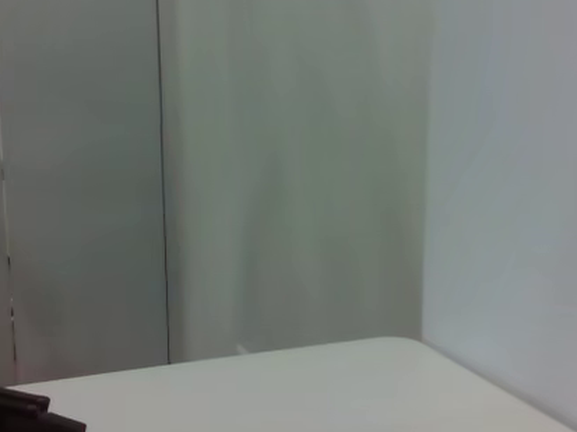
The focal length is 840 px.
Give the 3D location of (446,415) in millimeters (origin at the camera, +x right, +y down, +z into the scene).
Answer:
(120, 152, 654)

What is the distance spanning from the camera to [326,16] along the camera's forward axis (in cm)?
107.5

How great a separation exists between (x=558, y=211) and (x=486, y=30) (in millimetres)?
167

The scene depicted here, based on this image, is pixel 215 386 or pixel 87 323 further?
pixel 87 323

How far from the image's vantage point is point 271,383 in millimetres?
709

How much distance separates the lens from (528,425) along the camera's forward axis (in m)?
0.643

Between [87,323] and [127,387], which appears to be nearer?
[127,387]

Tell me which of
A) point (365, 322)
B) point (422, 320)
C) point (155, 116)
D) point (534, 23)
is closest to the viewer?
point (534, 23)

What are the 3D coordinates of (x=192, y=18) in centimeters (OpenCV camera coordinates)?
(-18.4, -37.6, 160.3)

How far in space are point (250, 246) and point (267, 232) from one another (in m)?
0.084

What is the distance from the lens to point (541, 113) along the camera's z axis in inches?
25.46

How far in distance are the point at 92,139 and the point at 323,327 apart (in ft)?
3.095

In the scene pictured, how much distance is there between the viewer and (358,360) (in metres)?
0.769

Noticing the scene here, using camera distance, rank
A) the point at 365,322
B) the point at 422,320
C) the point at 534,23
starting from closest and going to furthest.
the point at 534,23, the point at 422,320, the point at 365,322

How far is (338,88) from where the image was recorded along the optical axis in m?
1.058

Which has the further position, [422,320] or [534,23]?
[422,320]

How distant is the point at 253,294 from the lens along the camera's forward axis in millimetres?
1411

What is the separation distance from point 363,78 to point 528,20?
0.358 m

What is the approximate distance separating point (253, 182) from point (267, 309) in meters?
0.207

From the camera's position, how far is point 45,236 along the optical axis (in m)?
1.927

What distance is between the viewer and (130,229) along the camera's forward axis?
6.405 feet

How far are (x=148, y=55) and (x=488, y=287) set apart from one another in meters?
1.328

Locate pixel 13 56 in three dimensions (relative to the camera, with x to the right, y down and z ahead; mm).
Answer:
(-602, -349, 1839)
